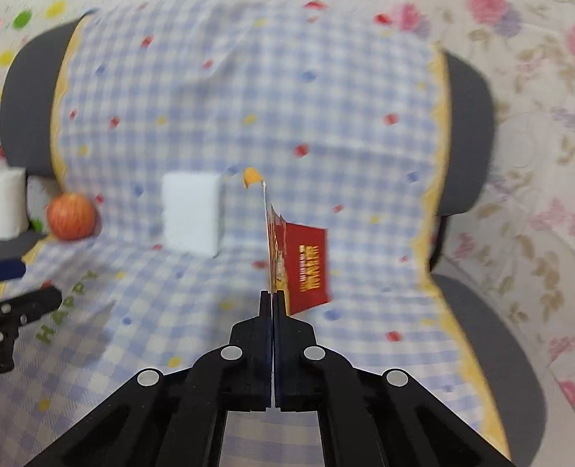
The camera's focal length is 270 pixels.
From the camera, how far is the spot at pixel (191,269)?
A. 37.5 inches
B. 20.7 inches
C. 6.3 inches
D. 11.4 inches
D
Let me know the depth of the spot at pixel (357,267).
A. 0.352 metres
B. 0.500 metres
A
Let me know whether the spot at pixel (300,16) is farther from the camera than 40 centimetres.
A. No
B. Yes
A
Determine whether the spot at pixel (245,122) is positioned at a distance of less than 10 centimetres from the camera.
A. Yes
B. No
B
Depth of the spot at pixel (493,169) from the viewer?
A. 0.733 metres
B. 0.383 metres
B
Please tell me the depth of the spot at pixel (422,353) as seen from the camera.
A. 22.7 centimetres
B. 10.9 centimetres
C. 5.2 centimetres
A
